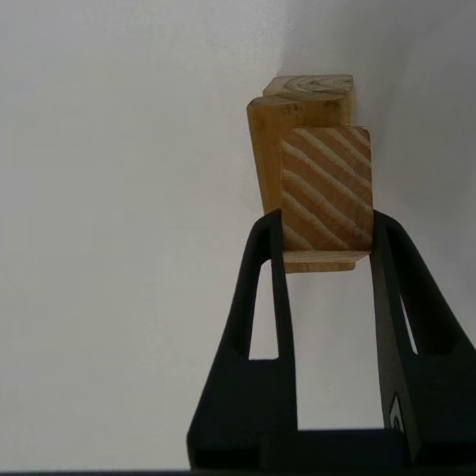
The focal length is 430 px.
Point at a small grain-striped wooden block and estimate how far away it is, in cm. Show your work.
Pixel: (326, 159)
Edge pixels: (327, 127), (327, 251)
Apparent size = 251 - 127 = 124 px
Actual size: about 3.2 cm
Depth = focal length * actual size / apparent size = 430 * 3.2 / 124 = 11.1 cm
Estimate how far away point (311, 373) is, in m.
0.241
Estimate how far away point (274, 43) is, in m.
0.154
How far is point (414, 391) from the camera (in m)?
0.073
